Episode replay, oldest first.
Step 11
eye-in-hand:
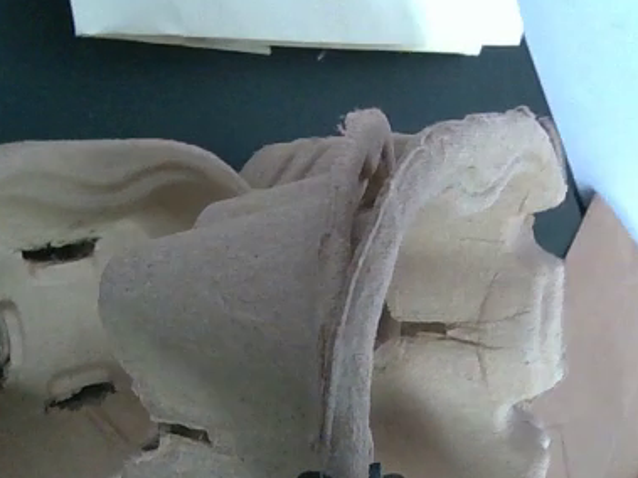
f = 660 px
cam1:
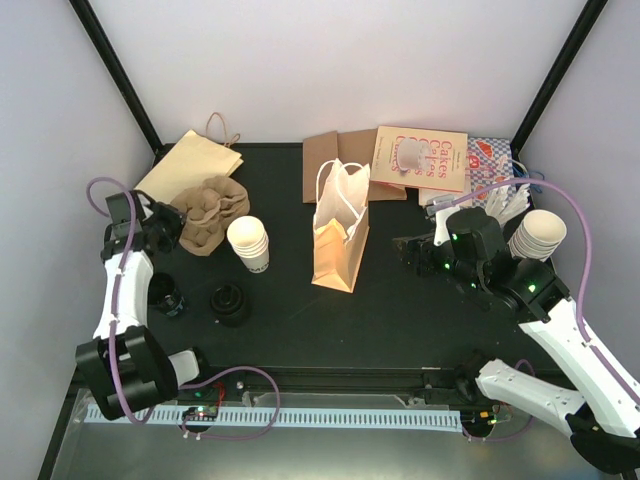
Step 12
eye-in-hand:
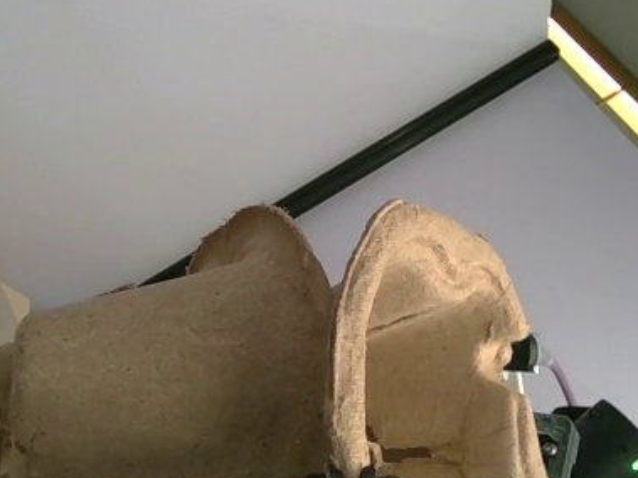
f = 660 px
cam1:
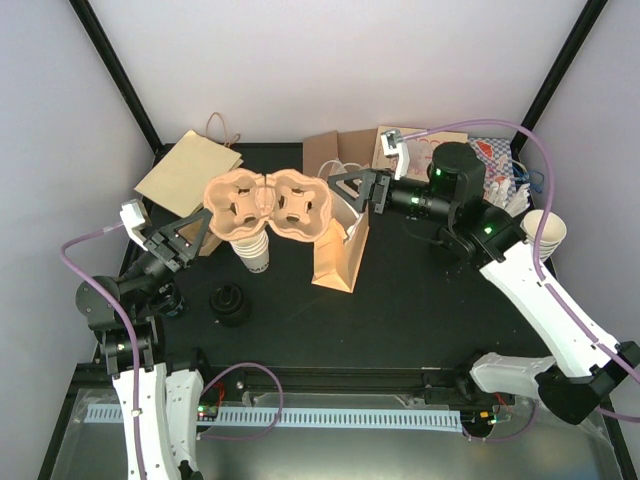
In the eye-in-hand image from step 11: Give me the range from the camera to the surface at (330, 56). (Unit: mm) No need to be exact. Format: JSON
{"value_mm": 344}
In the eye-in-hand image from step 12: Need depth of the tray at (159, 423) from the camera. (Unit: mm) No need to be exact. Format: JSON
{"value_mm": 120}
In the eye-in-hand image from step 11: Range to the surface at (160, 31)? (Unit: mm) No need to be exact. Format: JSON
{"value_mm": 247}
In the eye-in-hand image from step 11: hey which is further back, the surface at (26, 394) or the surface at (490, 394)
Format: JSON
{"value": "surface at (26, 394)"}
